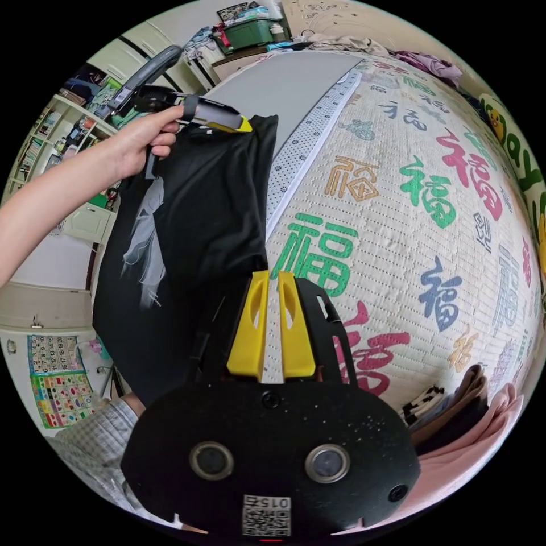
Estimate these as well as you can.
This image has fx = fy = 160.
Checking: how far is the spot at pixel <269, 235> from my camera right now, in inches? 10.3 inches.
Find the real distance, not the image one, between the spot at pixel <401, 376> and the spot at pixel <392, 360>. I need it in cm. 3.9 centimeters.
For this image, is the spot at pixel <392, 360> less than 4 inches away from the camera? No.
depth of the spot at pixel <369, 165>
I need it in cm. 22.2 centimeters.
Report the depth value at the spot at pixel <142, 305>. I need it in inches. 12.5 inches.
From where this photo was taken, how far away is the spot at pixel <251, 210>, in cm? 24.6 centimeters.
